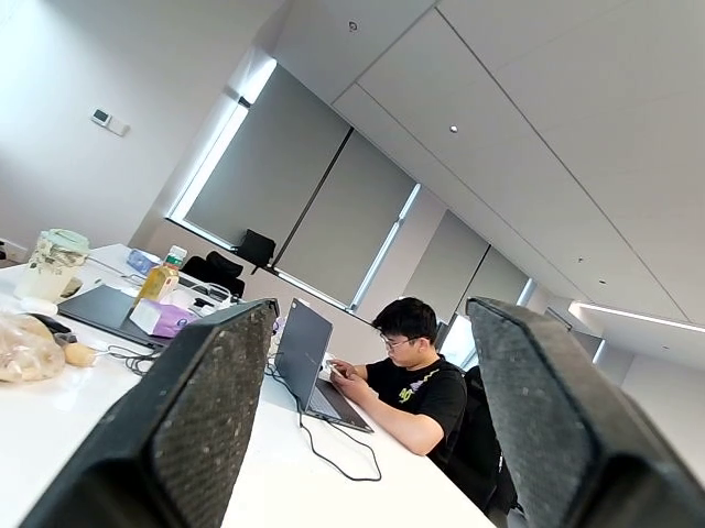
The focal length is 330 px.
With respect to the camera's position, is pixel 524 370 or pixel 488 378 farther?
pixel 488 378

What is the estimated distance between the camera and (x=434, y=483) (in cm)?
85.7

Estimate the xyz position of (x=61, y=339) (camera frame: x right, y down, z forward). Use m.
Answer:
(-0.489, 0.086, 0.540)

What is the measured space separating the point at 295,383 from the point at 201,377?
0.91 metres

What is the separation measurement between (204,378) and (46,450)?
461mm

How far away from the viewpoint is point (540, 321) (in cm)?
7.4

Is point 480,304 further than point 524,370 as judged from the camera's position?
Yes

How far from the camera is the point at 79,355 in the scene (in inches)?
21.45

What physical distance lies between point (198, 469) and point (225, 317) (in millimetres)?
31

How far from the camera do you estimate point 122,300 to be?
903 millimetres

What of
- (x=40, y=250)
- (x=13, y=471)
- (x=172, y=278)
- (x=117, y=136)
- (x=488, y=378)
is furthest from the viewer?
(x=117, y=136)

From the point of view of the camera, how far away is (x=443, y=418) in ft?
3.49

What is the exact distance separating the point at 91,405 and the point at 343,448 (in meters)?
0.49

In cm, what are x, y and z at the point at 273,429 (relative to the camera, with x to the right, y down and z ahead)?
(-18.5, 29.4, 68.4)

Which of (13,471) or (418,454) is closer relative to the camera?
(13,471)

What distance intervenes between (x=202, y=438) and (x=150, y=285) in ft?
3.26

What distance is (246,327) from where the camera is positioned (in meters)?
0.08

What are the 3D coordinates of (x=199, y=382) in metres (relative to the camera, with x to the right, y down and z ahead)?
(-0.030, 0.018, 0.061)

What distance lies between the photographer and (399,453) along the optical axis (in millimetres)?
925

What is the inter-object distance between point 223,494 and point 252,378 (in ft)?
0.08

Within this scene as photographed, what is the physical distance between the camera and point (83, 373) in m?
0.53

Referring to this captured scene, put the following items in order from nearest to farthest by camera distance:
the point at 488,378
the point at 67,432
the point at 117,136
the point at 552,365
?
the point at 552,365, the point at 488,378, the point at 67,432, the point at 117,136

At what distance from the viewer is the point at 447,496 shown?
0.82m
